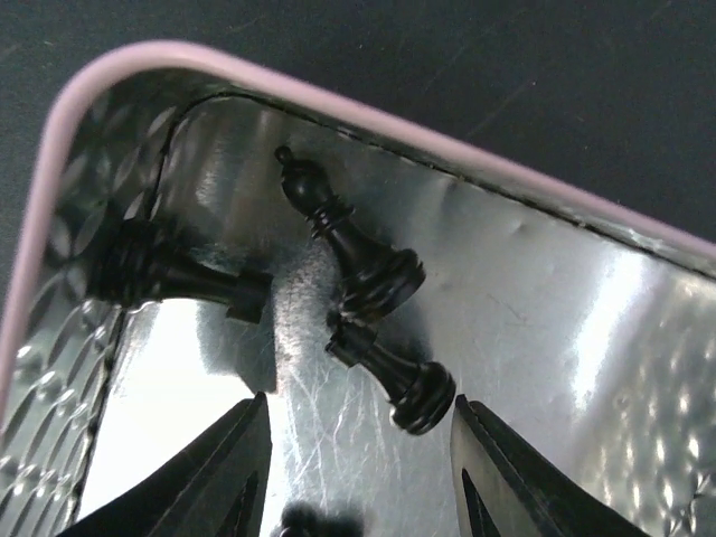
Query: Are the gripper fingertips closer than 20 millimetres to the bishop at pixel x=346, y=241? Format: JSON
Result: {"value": false}
